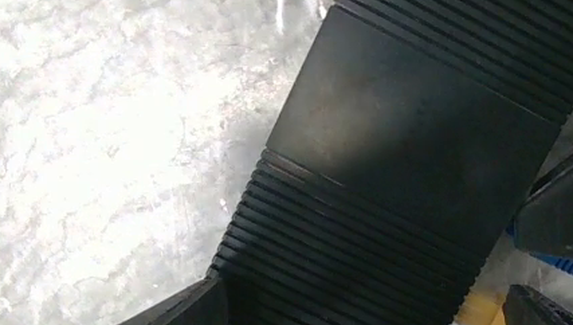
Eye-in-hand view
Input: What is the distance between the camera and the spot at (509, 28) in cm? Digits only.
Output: 13
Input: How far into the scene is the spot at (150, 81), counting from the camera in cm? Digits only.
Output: 18
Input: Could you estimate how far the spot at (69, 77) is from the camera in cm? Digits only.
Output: 18
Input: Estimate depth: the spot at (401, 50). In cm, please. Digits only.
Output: 14
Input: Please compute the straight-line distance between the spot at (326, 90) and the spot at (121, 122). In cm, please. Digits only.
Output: 7
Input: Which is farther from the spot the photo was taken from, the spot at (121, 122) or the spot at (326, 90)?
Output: spot at (121, 122)
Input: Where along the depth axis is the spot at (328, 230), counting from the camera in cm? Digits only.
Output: 15
